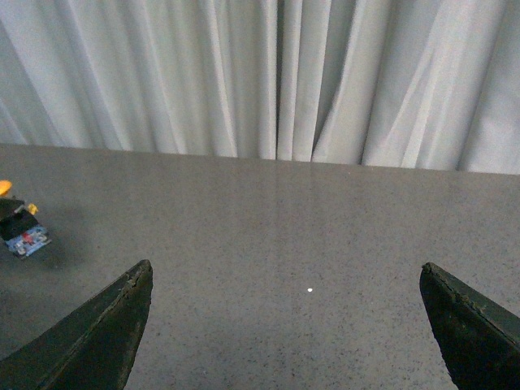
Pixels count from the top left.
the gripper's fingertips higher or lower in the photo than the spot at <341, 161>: Lower.
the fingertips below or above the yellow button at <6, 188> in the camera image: Below.
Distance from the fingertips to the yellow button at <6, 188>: 16 inches.
